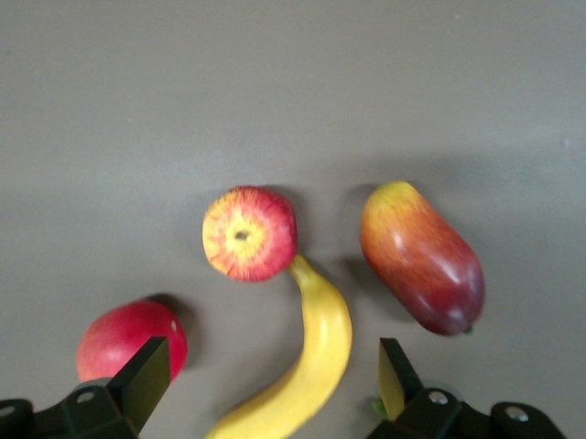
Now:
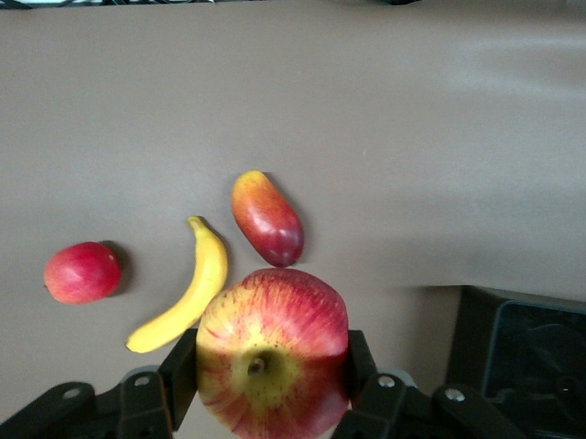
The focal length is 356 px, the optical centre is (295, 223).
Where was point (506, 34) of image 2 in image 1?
out of view
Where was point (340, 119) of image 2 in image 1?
[526, 88]
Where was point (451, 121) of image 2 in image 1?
out of view
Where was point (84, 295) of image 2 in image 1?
hidden
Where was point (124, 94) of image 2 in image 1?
[177, 69]
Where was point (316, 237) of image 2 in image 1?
[486, 277]
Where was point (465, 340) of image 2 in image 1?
out of view
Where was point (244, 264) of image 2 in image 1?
[372, 322]
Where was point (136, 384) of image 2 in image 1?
on the gripper
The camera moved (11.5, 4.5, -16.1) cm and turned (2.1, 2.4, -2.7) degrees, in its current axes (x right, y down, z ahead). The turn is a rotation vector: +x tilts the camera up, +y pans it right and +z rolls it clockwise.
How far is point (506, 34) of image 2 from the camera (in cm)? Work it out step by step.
Same point in image 1: out of view, so can't triangulate
Estimated depth ≈ 42.7 cm
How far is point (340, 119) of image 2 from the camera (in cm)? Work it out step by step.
Same point in image 1: (526, 88)
Lens distortion: small
With the camera's turn undone = (526, 88) rotated by (-2.1, -2.4, 2.7) degrees = (508, 116)
Shift in x = 508 - 340 = 168 px
Pixels from centre = 508 - 295 = 213 px
Depth = (focal length · move right - pixels from centre · move ahead) / shift = (356 · 11.5 - 213 · (-16.1)) / 168 = (4094 - (-3429.3)) / 168 = 7523.3 / 168 = 44.8 cm
